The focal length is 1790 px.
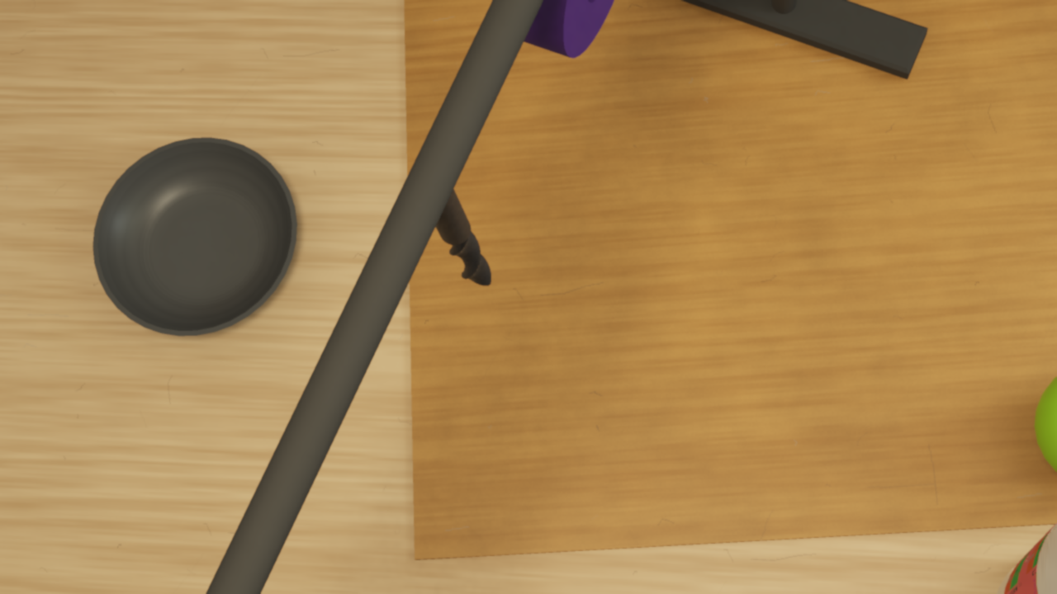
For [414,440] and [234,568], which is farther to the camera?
[414,440]

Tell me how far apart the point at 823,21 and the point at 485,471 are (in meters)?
0.316

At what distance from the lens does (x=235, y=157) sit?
102.4 cm

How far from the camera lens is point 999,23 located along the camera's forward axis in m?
1.010

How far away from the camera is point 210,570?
975mm

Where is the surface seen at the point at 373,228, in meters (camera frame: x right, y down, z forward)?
(-0.088, -0.039, 1.021)

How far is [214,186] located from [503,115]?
6.76 inches

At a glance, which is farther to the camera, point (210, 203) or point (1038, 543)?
point (210, 203)

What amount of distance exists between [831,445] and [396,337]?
24.6 cm

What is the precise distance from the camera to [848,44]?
3.294ft

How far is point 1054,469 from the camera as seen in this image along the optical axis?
90.8 centimetres

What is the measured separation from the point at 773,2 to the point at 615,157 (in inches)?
4.87

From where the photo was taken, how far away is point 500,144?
1.024 m

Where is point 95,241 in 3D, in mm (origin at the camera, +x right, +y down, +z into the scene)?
(-245, -32, 1013)

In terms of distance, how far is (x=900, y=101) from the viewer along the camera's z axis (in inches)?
39.50

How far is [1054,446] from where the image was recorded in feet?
2.934

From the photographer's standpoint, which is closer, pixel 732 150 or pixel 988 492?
pixel 988 492
